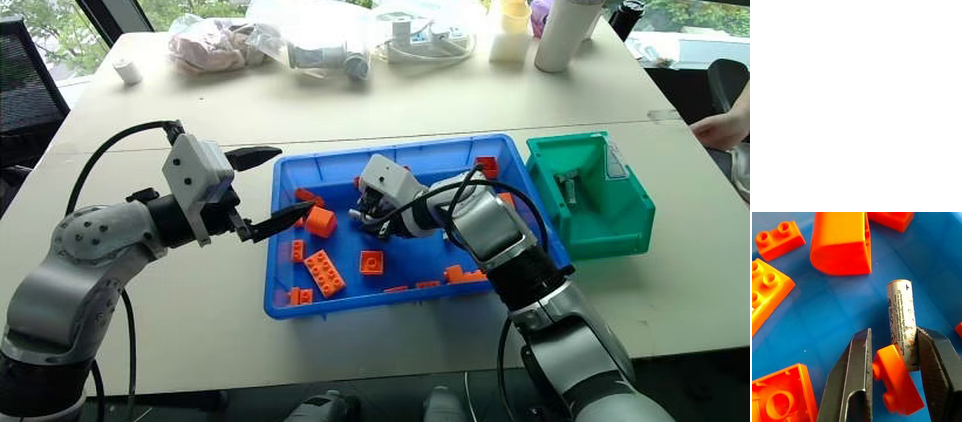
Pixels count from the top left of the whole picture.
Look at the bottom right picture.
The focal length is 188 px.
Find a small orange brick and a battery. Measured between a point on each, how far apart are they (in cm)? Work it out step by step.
Small orange brick: pixel (896, 378), depth ~ 8.3 cm
Battery: pixel (901, 319), depth ~ 9.2 cm
Difference in the image plane ~ 2.6 cm
Depth difference = 9.2 - 8.3 = 0.9 cm
Total distance = sqrt(difference in the image plane**2 + depth difference**2) = sqrt(2.6**2 + 0.9**2) = 2.8 cm
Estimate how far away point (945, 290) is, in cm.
11.2
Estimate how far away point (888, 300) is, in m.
0.10
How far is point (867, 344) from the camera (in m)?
0.08
